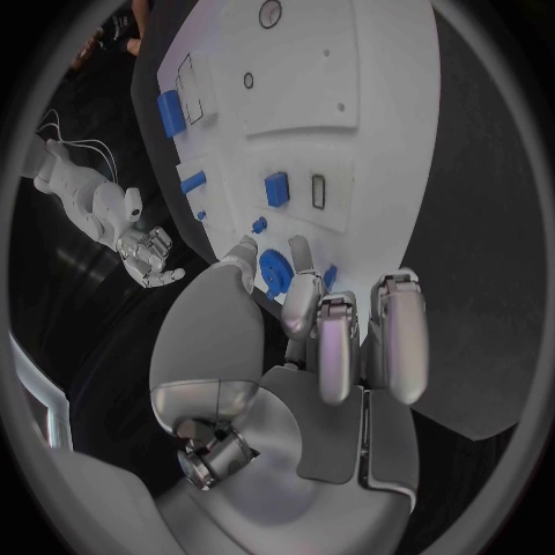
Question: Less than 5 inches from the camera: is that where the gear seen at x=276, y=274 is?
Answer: nope

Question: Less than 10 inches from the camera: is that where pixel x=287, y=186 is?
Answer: yep

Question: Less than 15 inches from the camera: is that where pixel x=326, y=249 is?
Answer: yep

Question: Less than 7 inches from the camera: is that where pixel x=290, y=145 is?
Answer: yep

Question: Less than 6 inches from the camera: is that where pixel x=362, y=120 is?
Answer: yep

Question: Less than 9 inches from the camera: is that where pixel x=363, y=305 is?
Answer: yep

